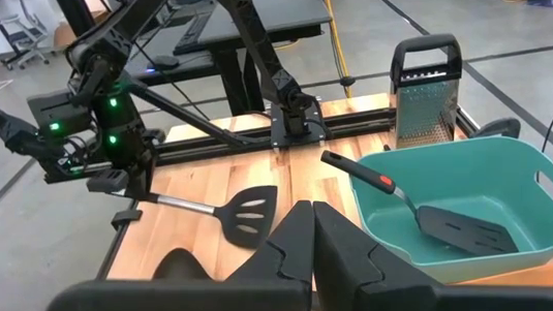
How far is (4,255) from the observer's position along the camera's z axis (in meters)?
1.955

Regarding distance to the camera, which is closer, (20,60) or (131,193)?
(131,193)

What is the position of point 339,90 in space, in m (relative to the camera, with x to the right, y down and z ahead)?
(0.539, -0.554, 2.849)

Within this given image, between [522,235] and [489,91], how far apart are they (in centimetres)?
236.6

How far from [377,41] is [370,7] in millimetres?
1366

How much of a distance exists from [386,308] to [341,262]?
2.0 centimetres

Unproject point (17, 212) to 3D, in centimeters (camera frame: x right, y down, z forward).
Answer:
(-174.6, 38.3, 227.3)

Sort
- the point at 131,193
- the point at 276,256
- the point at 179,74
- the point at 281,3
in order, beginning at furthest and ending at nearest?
the point at 281,3, the point at 179,74, the point at 131,193, the point at 276,256

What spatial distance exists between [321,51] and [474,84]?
1.588 meters

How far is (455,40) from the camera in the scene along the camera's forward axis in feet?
1.804

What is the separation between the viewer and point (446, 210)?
527 millimetres

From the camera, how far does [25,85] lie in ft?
14.414

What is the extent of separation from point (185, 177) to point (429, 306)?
776 millimetres

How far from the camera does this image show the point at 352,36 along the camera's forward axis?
12.710ft

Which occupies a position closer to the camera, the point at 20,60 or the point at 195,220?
the point at 195,220

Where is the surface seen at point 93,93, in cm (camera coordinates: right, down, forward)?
(-26.4, -9.0, 48.9)

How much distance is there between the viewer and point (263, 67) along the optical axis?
0.673 meters

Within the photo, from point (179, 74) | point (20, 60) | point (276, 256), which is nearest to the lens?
point (276, 256)

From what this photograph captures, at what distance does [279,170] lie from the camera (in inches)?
28.87

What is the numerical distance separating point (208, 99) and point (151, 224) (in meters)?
2.566

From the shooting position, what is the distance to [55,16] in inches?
214.25

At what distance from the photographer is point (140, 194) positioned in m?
0.609

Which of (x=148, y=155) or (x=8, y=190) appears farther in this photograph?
(x=8, y=190)
